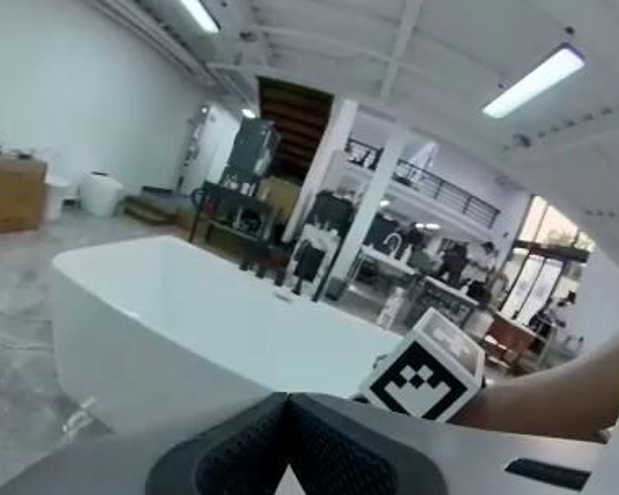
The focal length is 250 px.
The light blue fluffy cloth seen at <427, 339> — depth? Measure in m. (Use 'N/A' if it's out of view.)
N/A
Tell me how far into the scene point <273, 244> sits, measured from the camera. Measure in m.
3.46 meters
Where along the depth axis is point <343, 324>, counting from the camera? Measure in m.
1.11 meters
